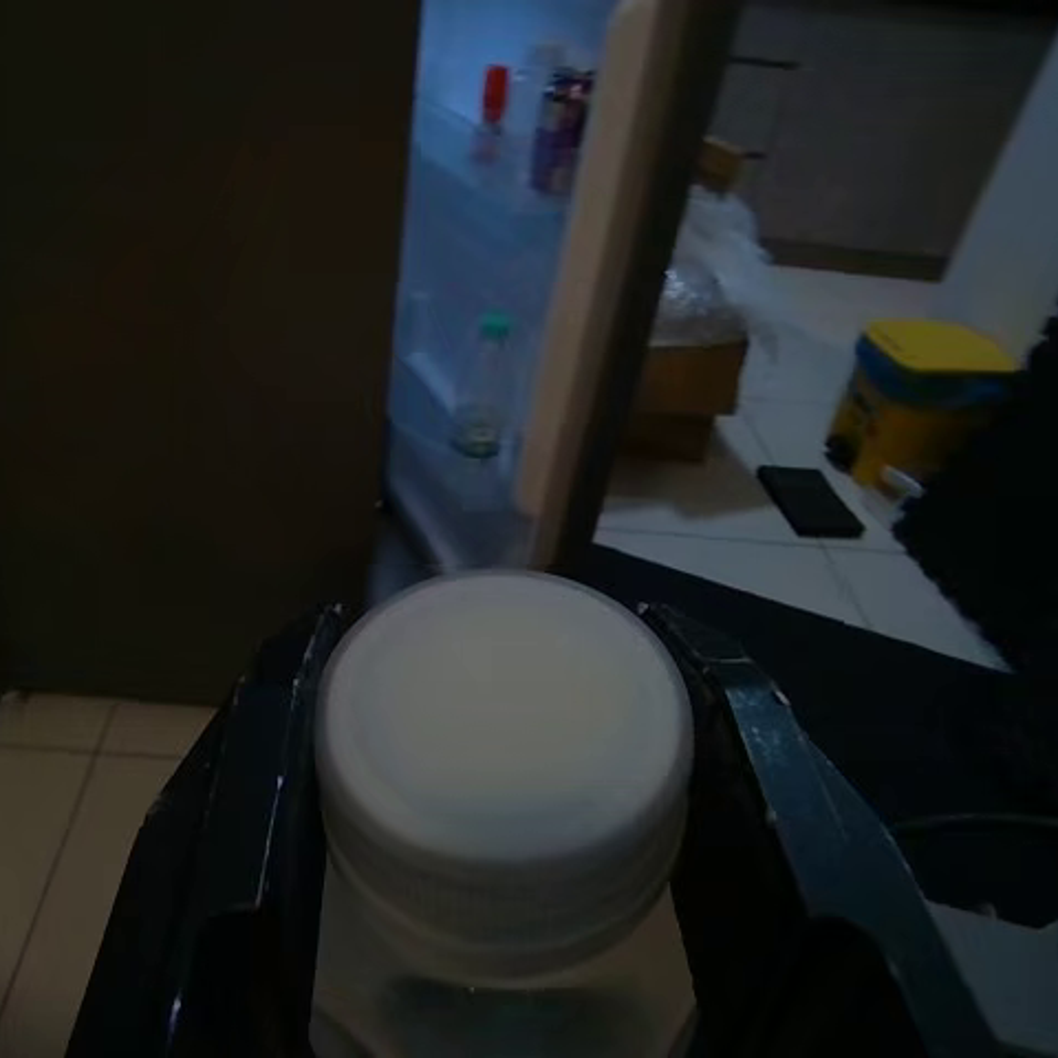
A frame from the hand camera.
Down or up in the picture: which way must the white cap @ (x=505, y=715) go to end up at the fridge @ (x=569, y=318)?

up

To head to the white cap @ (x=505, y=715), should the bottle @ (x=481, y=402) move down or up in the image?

down

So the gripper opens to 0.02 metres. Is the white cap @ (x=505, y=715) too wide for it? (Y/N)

Y.

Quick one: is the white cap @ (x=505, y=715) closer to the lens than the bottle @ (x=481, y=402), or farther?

closer

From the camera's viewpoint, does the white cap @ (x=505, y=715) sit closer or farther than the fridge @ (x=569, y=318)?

closer

